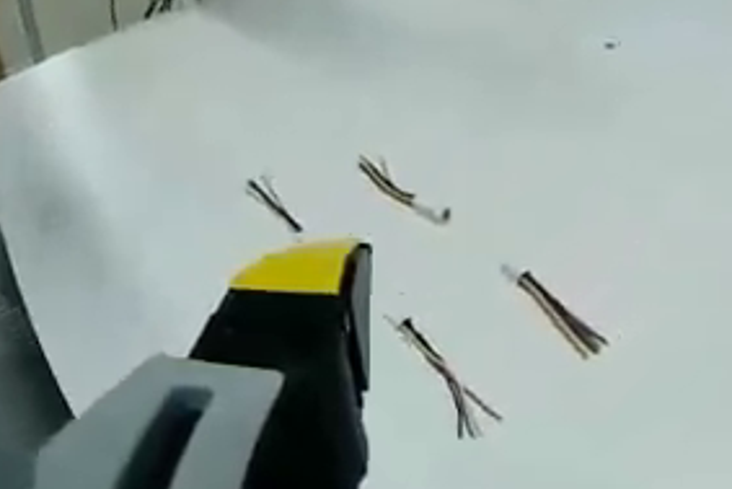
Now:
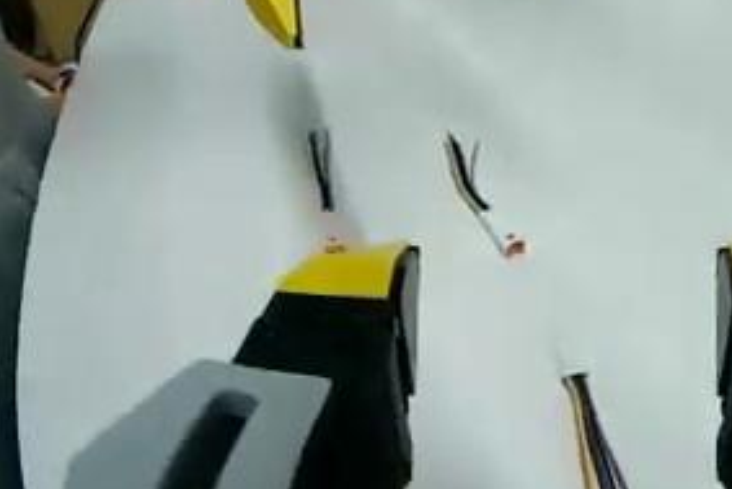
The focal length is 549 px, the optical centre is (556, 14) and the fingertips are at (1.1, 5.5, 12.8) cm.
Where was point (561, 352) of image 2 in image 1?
[506, 265]
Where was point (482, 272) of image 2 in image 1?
[429, 237]
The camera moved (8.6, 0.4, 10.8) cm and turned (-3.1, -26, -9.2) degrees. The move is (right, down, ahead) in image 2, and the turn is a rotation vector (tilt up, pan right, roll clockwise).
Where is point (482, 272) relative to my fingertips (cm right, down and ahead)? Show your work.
Same point in image 1: (429, 237)
Lens distortion: large, but it mostly cancels out here
With the camera's turn undone = (429, 237) rotated by (3.1, 26, 9.2) degrees = (650, 198)
Disparity in x = 650 − 482 = 168 px
Pixels from centre = 650 − 556 = 94 px
Depth = (focal length × move right − pixels from centre × move ahead) / disparity = (549 × 8.6 − 94 × 10.8) / 168 = (4721.4 − 1015.2) / 168 = 3706.2 / 168 = 22.1 cm
Right of the camera ≈ -3.2 cm
Down from the camera ≈ 11.4 cm
Offset = (right, down, depth) − fingertips = (-3.2, 11.4, 22.1) − (1.1, 5.5, 12.8) = (-4.3, 5.9, 9.3) cm
If I closed now, would that point be between the fingertips? no
